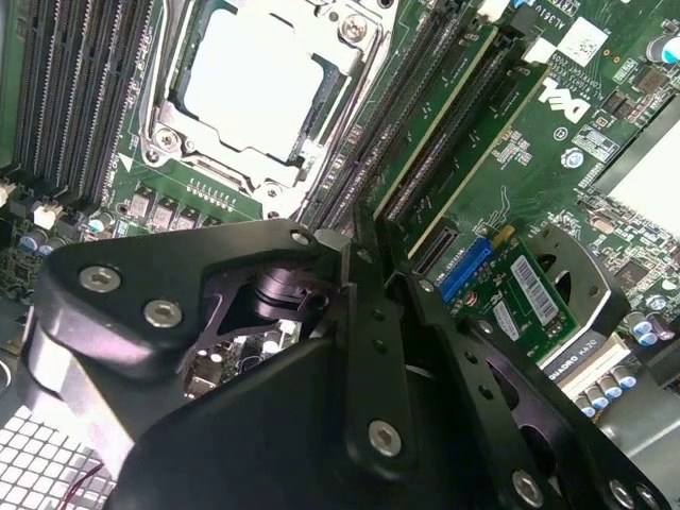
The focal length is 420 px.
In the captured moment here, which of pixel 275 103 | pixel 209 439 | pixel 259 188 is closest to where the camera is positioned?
pixel 209 439

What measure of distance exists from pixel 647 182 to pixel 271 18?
149 millimetres

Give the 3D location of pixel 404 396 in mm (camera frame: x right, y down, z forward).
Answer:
(12, 26, 76)

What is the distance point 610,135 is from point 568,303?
7.5 centimetres

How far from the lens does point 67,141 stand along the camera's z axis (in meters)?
0.172

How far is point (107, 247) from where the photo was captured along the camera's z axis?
8.1 cm

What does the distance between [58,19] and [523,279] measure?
191mm

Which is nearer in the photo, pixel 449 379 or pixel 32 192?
pixel 449 379

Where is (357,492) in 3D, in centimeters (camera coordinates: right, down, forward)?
(0.3, 3.5, 6.1)

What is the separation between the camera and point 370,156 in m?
0.169

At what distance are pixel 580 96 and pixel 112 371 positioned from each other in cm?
17.1

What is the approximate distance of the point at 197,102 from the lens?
6.16 inches

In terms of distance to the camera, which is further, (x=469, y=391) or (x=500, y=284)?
(x=500, y=284)

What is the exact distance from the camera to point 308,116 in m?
0.158

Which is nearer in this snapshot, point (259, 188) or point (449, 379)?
point (449, 379)

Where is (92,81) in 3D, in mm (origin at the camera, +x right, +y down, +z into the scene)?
(-94, -65, 159)

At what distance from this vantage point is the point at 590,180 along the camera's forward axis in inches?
6.66

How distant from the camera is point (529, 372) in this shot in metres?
0.108

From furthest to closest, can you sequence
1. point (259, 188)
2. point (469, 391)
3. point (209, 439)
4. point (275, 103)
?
point (259, 188) > point (275, 103) > point (469, 391) > point (209, 439)

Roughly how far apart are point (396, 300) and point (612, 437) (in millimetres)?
183

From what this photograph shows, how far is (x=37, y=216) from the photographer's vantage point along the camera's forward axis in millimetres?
173

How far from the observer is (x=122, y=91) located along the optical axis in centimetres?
16.2

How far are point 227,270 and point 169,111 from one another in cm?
9.5
